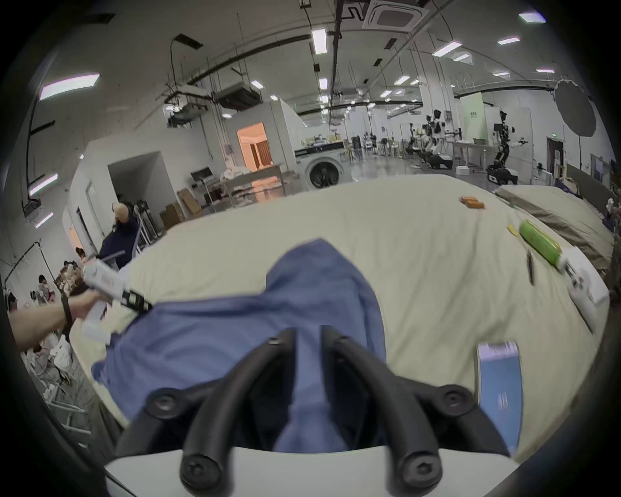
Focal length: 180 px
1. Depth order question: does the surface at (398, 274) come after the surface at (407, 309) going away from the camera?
Yes.
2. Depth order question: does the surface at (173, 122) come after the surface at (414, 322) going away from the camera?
Yes.
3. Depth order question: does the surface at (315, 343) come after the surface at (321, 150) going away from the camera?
No.
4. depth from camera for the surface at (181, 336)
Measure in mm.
280 mm.
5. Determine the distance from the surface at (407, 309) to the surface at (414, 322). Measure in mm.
27 mm.
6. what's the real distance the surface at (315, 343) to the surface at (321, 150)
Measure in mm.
2095 mm.
